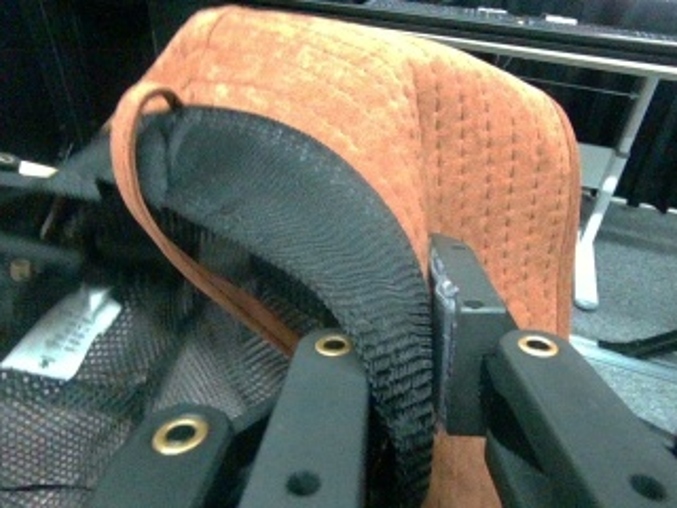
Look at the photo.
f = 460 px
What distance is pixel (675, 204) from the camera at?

192.7cm

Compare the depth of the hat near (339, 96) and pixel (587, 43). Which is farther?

Pixel (587, 43)

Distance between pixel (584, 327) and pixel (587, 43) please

79.5cm

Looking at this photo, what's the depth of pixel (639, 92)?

135.3cm

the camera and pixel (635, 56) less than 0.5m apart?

No

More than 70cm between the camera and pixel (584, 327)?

Yes

